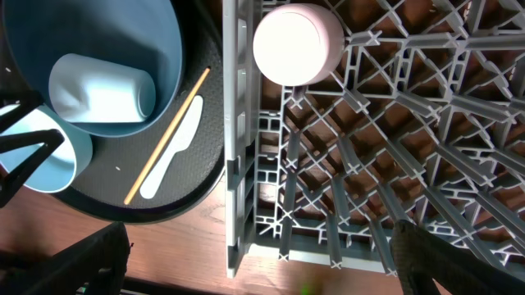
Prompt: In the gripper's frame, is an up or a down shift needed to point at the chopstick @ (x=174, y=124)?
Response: Down

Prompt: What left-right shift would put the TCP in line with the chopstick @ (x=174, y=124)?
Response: Left: 11.0 cm

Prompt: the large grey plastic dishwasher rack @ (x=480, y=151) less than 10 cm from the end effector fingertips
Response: Nope

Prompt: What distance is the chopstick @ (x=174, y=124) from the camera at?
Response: 33.6 cm

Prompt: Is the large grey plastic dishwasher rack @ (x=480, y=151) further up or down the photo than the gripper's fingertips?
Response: Up

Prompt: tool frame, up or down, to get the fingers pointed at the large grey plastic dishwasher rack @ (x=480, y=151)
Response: Down

